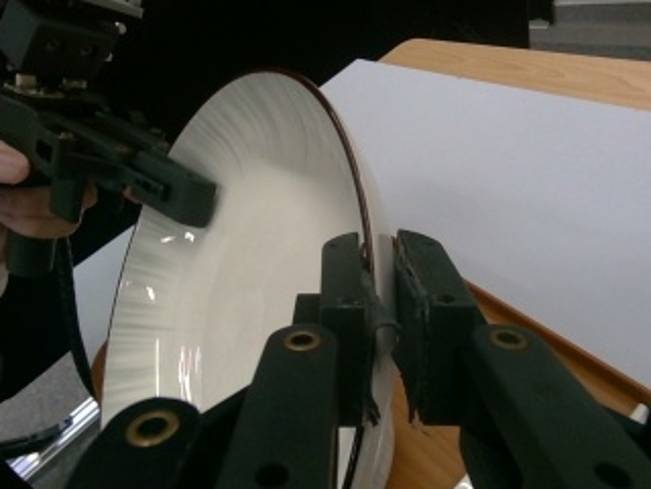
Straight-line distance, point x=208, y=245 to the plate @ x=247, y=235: 1.1 in.
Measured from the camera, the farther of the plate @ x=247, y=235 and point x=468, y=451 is the plate @ x=247, y=235.
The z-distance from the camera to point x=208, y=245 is 8.7 in.
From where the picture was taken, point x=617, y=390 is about 8.9 in away.
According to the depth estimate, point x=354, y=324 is 3.0 in from the camera.
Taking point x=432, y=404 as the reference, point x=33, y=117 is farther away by 4.7 in.
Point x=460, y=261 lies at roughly 13.0 in from the camera.
